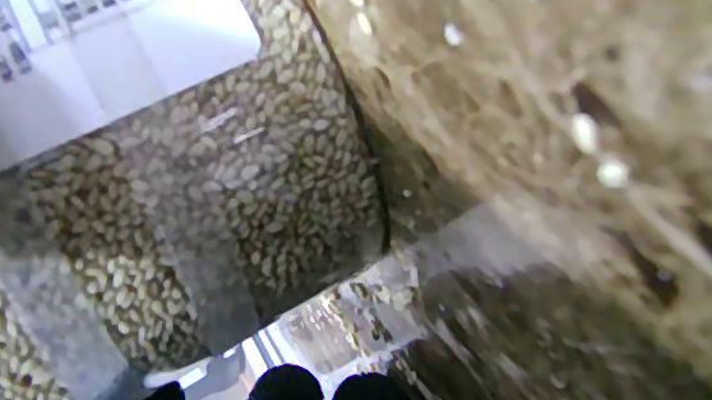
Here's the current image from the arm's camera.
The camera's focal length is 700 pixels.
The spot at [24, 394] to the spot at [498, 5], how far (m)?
0.077
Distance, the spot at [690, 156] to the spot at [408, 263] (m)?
0.067
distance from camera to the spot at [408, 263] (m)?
0.117
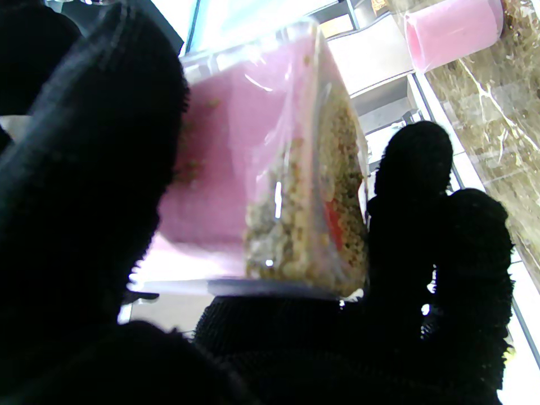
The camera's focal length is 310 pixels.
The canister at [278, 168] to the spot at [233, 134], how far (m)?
0.016
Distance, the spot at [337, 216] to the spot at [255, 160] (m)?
0.027
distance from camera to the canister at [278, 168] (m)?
0.075
